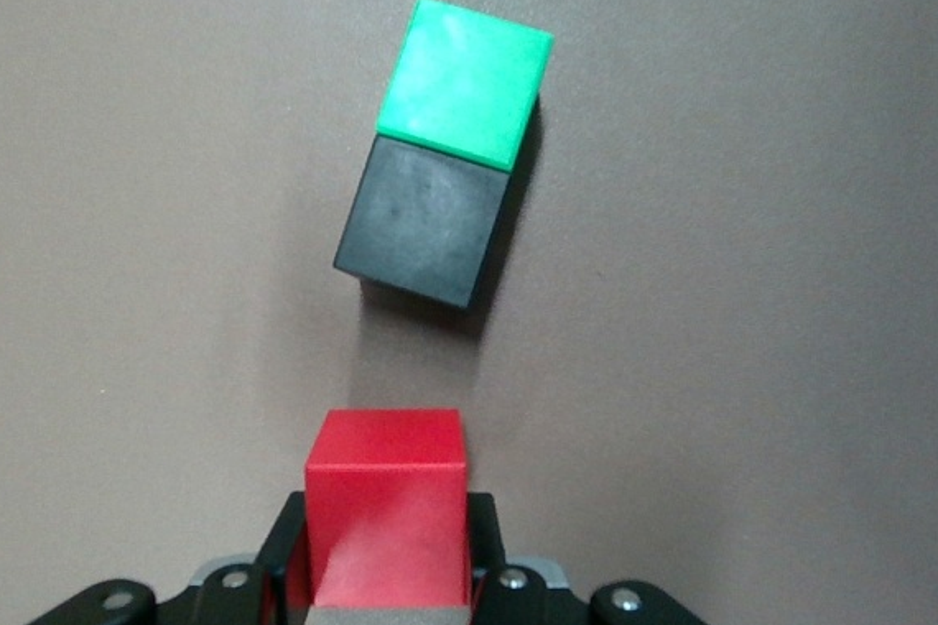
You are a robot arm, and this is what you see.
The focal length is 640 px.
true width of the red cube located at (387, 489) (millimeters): 35
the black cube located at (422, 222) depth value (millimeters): 163
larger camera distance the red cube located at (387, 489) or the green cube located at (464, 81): green cube
